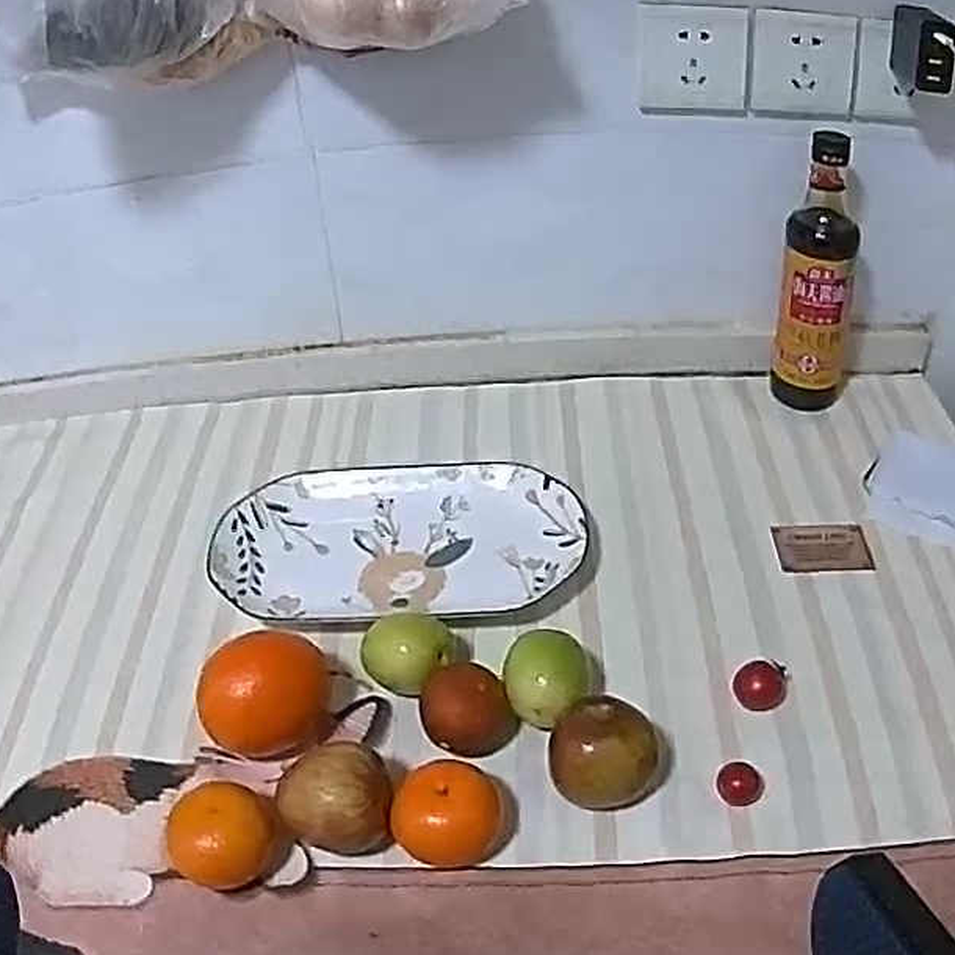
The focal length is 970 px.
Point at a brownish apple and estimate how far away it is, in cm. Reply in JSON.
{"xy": [337, 797], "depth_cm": 53.3}
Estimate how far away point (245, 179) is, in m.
0.753
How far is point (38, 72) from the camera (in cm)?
56.1
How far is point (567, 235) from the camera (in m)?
0.784
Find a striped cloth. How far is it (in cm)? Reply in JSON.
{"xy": [44, 586], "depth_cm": 75.9}
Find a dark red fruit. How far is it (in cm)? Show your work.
Position in the image: (464, 708)
Opposite edges: (441, 663), (487, 754)
Size in the image = √((487 − 441)² + (754 − 663)²) = 102 px
True size ≈ 6.2 cm
Distance from the camera = focal length × true size / size in the image = 970 × 6.2 / 102 = 59.0 cm
